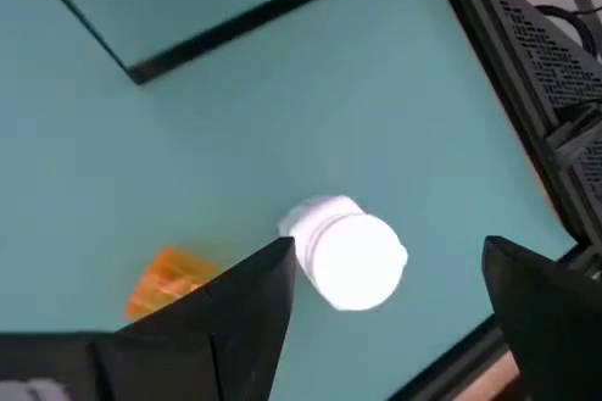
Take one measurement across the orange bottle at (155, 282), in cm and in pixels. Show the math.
True span ≈ 4.0 cm
Opposite edges: (128, 299), (199, 257)
Apparent span = √((199 - 128)² + (299 - 257)²) = 82 px
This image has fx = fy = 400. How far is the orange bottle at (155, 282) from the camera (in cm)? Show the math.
Distance from the camera = focal length × true span / apparent span = 400 × 4.0 / 82 = 19.5 cm
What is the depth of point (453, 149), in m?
0.267
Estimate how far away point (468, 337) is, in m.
0.264
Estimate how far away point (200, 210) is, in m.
0.220
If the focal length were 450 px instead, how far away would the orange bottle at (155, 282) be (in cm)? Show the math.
Distance from the camera = focal length × true span / apparent span = 450 × 4.0 / 82 = 22.0 cm
